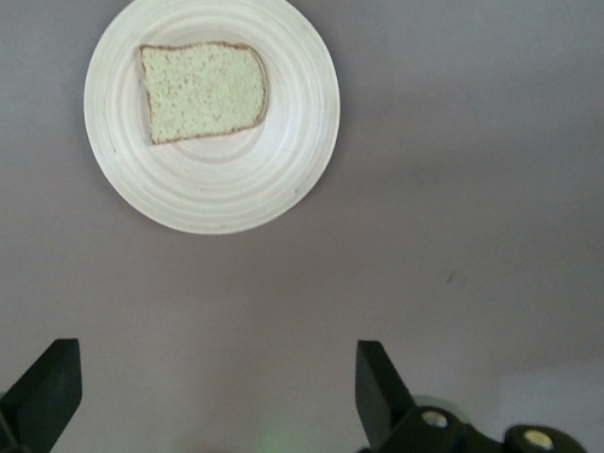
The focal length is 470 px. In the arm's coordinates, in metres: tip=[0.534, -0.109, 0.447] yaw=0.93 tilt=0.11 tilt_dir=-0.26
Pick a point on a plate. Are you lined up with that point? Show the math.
Plate: at (224, 185)
Spot straight below the gripper: (225, 175)
Gap right in the picture ≈ -0.001 m
Gap up in the picture ≈ -0.012 m
Picture right, in the arm's axes = (cos(yaw), sin(yaw)) = (cos(0.93), sin(0.93)) = (0.598, 0.802)
Picture up, in the arm's axes = (-sin(yaw), cos(yaw)) = (-0.802, 0.598)
Move = gap right × picture right + gap up × picture up = -0.001 × (0.598, 0.802) + (-0.012) × (-0.802, 0.598) = (0.009, -0.008) m
New position = tip + move = (0.534, -0.109) + (0.009, -0.008) = (0.543, -0.117) m
Distance to move = √(0.009² + (-0.008)²) = 0.012 m
Lined up (within 0.02 m)? 0.012 < 0.02, so yes
